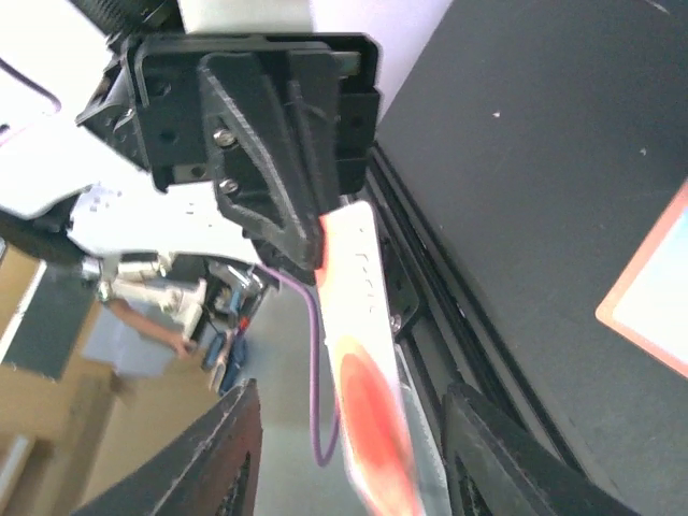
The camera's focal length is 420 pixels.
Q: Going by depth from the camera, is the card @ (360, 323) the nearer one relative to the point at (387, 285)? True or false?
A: True
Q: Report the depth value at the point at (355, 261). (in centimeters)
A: 10.7 cm or so.
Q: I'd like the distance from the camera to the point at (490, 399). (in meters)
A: I'd estimate 0.287 m.
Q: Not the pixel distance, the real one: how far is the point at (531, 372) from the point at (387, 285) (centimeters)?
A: Roughly 19.0 cm.
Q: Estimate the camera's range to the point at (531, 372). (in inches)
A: It's roughly 10.5 in from the lens.
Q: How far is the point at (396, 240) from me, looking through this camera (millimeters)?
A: 466 mm or so.
